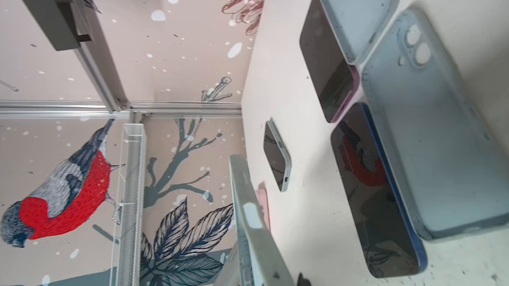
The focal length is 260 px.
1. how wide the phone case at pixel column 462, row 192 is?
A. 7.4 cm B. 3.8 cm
A. 7.4 cm
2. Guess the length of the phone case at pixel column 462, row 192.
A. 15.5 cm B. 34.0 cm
A. 15.5 cm
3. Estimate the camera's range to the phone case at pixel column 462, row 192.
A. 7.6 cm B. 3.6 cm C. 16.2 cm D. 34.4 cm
C. 16.2 cm
